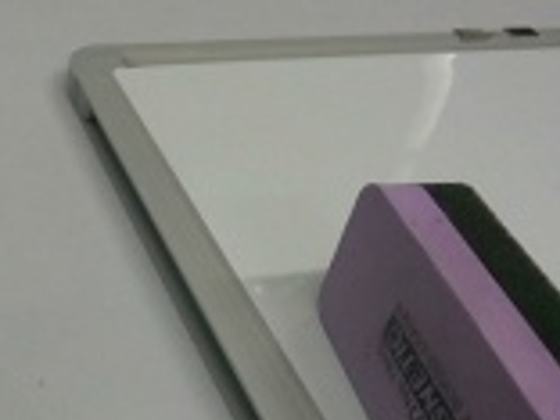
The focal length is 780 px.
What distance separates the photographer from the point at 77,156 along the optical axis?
288 mm

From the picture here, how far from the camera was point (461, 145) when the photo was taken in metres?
0.34

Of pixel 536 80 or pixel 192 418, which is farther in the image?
pixel 536 80

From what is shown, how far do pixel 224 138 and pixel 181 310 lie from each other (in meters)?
0.09

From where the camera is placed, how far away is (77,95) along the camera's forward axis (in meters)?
0.31

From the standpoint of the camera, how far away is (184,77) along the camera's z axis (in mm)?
333

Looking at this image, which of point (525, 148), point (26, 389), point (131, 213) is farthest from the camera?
point (525, 148)

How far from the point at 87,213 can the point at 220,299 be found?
64 mm

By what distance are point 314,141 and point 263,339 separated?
4.53 inches

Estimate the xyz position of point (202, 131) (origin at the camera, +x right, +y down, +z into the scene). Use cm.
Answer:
(-3.1, -3.1, 30.3)

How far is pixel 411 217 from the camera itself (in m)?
0.20

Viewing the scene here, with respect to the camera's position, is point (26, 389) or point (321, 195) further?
point (321, 195)

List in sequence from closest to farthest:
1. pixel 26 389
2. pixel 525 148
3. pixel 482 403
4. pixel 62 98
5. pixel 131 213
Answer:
1. pixel 482 403
2. pixel 26 389
3. pixel 131 213
4. pixel 62 98
5. pixel 525 148

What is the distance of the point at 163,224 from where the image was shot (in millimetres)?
251

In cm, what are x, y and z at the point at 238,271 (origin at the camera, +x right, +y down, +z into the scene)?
(-1.4, 1.9, 24.7)

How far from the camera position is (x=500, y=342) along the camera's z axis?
0.17 metres

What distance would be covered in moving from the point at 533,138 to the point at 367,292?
0.18 meters

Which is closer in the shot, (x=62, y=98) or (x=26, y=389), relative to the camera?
(x=26, y=389)

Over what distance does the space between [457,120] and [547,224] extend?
6.9 cm

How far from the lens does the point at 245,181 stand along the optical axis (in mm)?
285

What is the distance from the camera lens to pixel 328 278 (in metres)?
0.23

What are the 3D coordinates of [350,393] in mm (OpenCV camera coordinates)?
(18, 50, 218)

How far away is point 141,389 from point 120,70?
159 millimetres
